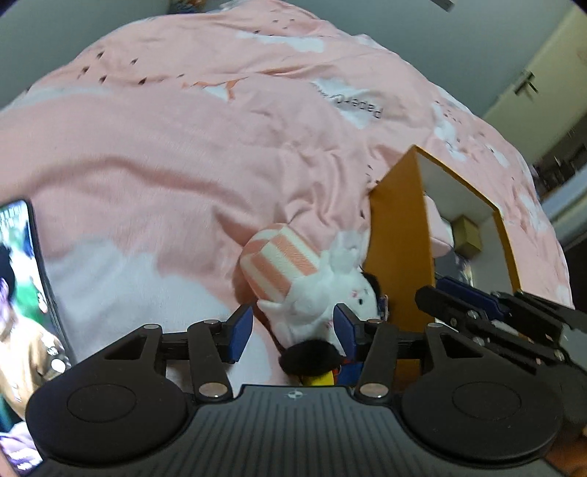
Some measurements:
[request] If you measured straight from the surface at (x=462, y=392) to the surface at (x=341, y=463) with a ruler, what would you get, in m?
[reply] About 0.036 metres
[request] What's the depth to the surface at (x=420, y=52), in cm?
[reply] About 139.3 centimetres
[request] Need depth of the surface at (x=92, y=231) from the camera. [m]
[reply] About 0.113 metres
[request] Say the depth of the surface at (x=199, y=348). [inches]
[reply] About 3.1 inches
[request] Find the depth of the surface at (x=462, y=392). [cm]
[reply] About 5.2 centimetres
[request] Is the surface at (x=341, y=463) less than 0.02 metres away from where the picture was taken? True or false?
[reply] False
